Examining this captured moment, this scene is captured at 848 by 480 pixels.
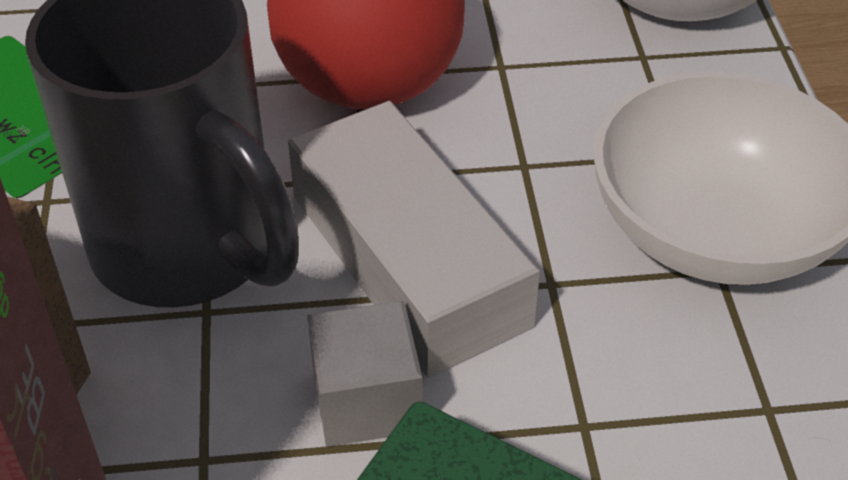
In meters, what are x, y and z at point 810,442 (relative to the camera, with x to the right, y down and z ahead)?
(0.120, 0.063, 0.385)

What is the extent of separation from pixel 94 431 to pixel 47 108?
3.98 inches

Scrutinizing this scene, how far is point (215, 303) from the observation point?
1.390 ft

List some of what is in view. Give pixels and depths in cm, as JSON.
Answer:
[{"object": "block", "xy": [414, 235], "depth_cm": 40.4}, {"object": "mug", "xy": [163, 146], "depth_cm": 37.0}]

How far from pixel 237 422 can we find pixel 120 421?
0.037 meters

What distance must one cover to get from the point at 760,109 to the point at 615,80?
6.7 centimetres

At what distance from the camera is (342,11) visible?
0.441m

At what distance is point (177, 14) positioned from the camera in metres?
0.410

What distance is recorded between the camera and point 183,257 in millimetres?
405

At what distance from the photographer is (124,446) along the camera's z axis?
1.261 feet

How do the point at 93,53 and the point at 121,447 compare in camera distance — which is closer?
the point at 121,447

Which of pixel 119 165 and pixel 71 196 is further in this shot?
pixel 71 196

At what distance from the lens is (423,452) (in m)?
0.342

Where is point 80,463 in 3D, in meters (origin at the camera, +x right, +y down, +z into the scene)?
(-0.087, 0.056, 0.314)

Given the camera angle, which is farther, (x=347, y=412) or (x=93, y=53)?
(x=93, y=53)

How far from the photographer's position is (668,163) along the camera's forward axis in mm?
461

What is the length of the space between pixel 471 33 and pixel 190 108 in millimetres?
190

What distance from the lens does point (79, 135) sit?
370mm
